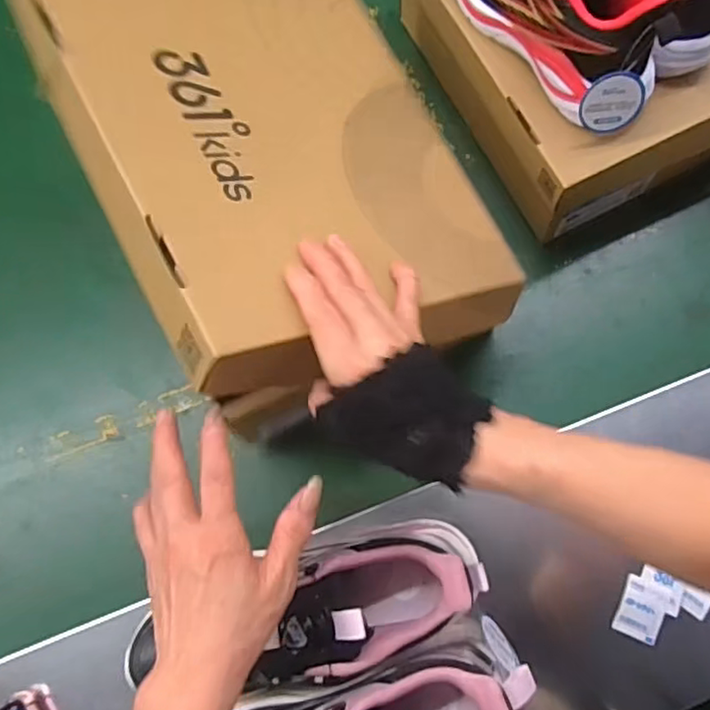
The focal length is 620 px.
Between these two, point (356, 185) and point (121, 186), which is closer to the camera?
point (121, 186)

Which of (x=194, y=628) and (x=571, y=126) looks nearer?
(x=194, y=628)

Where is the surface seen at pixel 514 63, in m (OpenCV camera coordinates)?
(0.134, -0.242, 0.511)

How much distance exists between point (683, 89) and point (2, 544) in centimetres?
69.4

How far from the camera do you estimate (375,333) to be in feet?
1.121

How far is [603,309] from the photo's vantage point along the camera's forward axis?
568mm

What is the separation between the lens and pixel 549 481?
0.324 m

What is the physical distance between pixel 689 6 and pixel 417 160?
0.738 feet

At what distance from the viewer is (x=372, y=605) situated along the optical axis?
45.8 cm

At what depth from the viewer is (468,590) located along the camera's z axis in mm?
385

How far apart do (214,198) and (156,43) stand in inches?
5.00

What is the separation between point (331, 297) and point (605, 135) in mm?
296

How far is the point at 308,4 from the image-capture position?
1.662 feet

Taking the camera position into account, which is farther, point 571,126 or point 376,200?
point 571,126

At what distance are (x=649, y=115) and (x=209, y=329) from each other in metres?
0.398

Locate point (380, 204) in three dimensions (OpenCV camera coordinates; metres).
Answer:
(0.019, -0.105, 0.436)

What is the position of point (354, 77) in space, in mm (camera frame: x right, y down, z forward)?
(1, -213, 487)

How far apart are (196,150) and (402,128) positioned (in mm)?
165

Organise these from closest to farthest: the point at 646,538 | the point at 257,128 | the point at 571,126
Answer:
the point at 646,538, the point at 257,128, the point at 571,126

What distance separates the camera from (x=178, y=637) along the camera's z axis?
340 millimetres

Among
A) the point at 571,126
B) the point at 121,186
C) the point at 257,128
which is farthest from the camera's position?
the point at 571,126

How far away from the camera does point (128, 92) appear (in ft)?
1.300

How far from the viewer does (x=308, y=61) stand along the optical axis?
47.7cm
